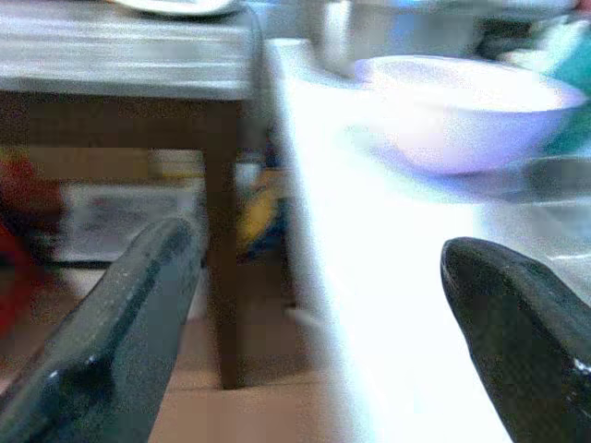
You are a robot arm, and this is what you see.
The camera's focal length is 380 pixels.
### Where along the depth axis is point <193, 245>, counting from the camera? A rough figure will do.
approx. 4 inches

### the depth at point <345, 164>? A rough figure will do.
approx. 12 inches

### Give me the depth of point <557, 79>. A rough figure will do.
approx. 12 inches

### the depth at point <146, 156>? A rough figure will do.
approx. 38 inches

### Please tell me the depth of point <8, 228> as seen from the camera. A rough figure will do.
approx. 37 inches

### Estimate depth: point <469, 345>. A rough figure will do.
approx. 3 inches

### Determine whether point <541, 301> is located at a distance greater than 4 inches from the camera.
no

